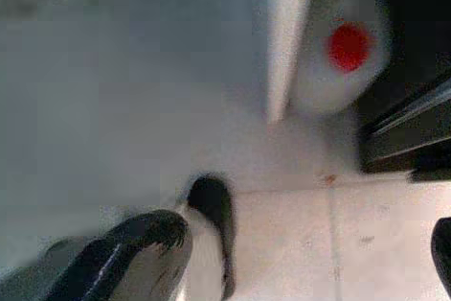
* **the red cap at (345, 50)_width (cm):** 4.2
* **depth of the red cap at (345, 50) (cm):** 38.0
